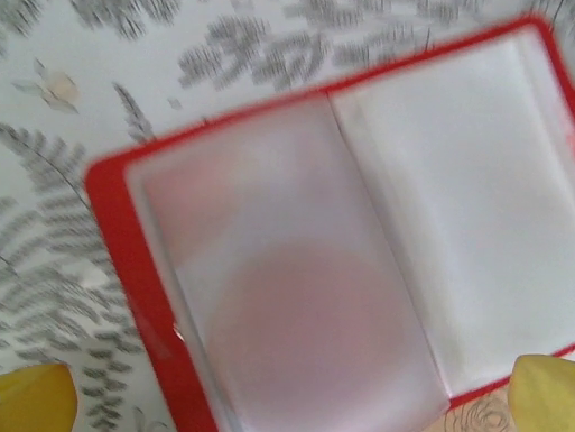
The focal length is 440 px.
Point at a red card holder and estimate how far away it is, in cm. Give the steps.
Location: (417, 221)
Endpoints: (343, 80), (457, 404)
Apparent size = √((457 − 343)² + (404 − 80)²) = 343 px
Real size ≈ 10.6 cm
Depth = focal length × real size / apparent size = 440 × 10.6 / 343 = 13.6 cm
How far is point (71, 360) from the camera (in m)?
0.12
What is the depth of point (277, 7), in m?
0.14
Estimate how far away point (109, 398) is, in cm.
12.1
